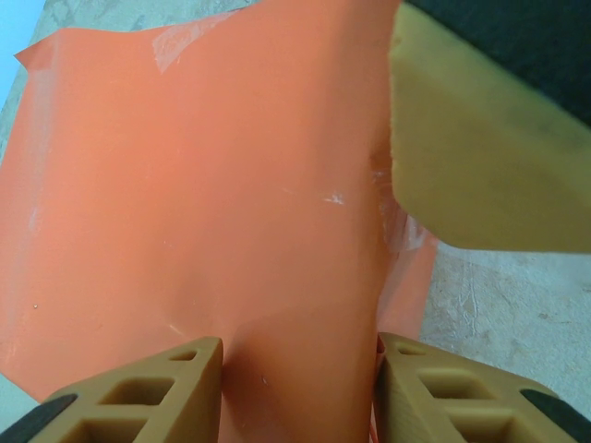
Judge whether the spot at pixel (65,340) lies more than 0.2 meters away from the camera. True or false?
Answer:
false
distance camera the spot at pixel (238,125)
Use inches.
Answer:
4.0 inches
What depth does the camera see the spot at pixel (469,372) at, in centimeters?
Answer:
6.9 centimeters
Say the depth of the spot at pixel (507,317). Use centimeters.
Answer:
12.4 centimeters
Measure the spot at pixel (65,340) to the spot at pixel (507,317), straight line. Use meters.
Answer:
0.155 meters
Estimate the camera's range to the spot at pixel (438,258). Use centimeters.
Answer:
13.9 centimeters
